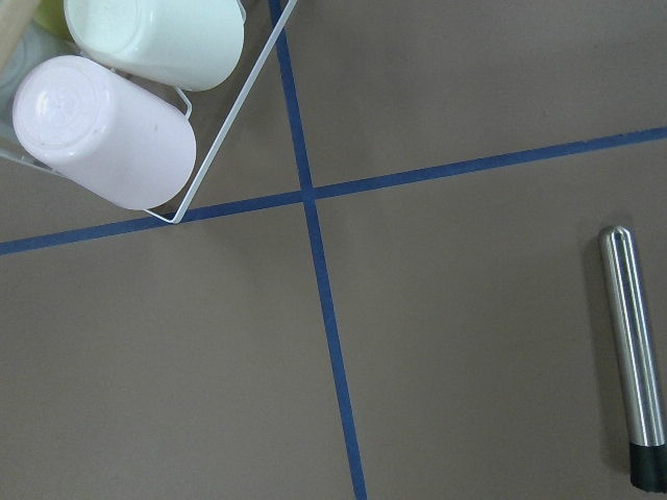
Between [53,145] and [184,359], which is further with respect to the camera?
[184,359]

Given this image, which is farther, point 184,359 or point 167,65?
point 184,359

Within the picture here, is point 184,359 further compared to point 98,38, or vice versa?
point 184,359

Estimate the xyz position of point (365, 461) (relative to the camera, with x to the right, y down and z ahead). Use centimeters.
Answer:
(2.6, 17.3, 40.1)

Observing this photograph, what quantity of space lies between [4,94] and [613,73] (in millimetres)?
439

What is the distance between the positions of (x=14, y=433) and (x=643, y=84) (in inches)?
23.78

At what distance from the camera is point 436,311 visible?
1.320ft

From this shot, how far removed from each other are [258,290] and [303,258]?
0.05 meters

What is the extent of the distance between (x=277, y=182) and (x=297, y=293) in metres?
0.09

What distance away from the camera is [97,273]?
0.41 metres

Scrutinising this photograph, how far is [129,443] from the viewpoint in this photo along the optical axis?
0.40 m

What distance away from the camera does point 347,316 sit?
1.324 feet

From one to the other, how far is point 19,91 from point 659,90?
464 mm

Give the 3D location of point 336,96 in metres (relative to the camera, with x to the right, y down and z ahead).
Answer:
(0.002, -0.132, 0.407)

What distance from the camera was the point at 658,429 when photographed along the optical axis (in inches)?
15.05

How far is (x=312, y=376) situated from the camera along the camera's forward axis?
40.3 centimetres

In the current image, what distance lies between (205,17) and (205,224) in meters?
0.17

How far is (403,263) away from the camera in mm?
404

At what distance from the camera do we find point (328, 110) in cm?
40.7

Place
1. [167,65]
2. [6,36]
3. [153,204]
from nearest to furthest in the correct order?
1. [6,36]
2. [167,65]
3. [153,204]

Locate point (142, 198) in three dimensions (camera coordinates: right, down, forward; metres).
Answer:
(-0.119, -0.034, 0.301)

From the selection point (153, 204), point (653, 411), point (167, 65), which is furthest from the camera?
point (653, 411)

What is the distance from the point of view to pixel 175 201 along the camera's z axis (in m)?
0.41
